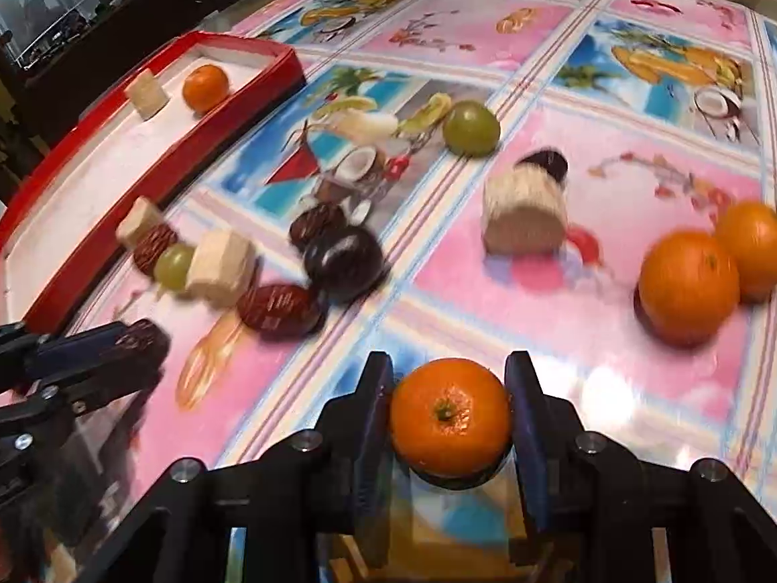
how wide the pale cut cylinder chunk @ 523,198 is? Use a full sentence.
The real-world width of the pale cut cylinder chunk @ 523,198 is close to 1.1 inches.

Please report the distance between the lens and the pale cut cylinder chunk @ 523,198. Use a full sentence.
Looking through the camera, the pale cut cylinder chunk @ 523,198 is about 5.2 inches away.

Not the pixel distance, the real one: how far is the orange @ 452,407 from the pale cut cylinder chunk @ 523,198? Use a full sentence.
The real-world distance between the orange @ 452,407 and the pale cut cylinder chunk @ 523,198 is approximately 2.8 inches.

